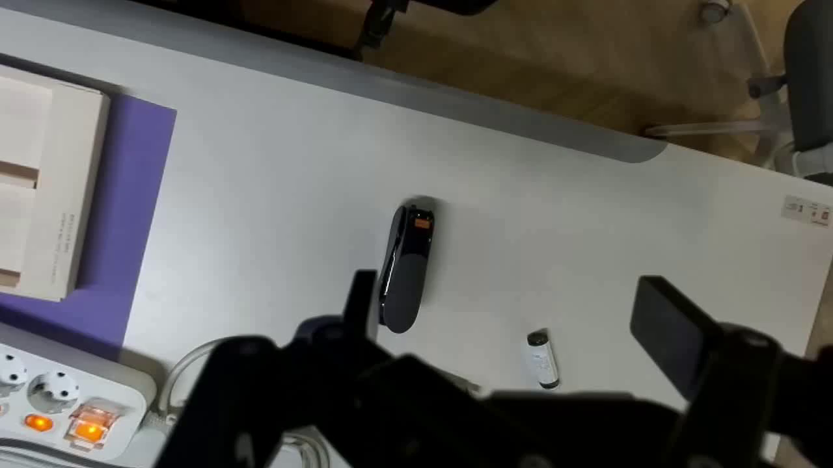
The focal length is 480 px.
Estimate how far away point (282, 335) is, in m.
0.50
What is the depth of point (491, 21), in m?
1.24
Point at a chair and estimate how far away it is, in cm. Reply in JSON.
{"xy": [807, 78], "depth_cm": 81.6}
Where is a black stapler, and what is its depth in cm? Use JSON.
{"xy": [409, 273], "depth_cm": 46.4}
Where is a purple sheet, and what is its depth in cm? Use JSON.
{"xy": [127, 214], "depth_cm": 44.4}
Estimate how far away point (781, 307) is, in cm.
66.6
